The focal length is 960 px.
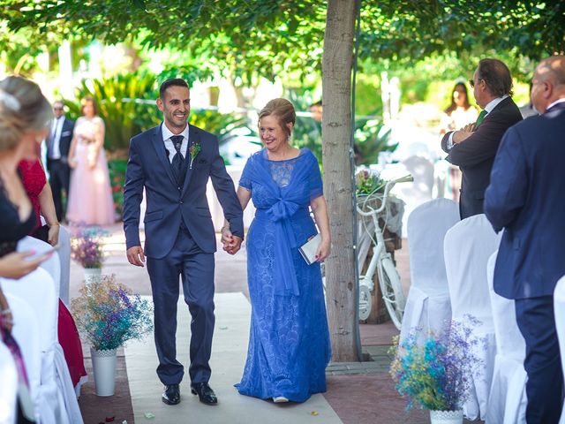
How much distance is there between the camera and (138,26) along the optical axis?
28.3 ft

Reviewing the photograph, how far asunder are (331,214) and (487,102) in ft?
4.74

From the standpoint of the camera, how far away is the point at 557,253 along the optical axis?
469 centimetres

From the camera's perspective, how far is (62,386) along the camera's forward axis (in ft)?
16.8

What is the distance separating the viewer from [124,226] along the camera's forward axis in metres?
6.18

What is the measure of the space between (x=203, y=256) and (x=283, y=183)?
73cm

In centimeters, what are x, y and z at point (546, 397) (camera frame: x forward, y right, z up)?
(475, 130, -92)

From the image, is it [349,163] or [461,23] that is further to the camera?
[461,23]

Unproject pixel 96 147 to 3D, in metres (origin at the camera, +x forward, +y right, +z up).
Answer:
(16.84, -3.25, 1.12)

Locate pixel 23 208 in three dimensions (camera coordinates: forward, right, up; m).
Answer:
(3.72, -1.00, 0.01)

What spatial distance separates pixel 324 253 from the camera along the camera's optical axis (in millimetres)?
6348

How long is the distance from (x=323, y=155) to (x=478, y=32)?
394cm

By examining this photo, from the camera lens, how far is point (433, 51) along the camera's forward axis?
36.9ft

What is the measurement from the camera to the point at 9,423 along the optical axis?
3.48 m

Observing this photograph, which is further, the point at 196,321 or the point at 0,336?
the point at 196,321

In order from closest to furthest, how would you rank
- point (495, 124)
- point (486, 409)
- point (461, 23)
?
1. point (486, 409)
2. point (495, 124)
3. point (461, 23)

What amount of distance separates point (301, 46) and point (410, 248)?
12.5ft

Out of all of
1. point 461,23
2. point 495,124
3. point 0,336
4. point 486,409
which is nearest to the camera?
point 0,336

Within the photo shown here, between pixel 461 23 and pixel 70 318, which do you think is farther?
pixel 461 23

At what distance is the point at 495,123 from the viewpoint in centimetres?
646

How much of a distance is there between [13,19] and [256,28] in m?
2.18

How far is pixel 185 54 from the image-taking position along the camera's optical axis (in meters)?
24.6

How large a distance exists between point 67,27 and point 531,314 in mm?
6014
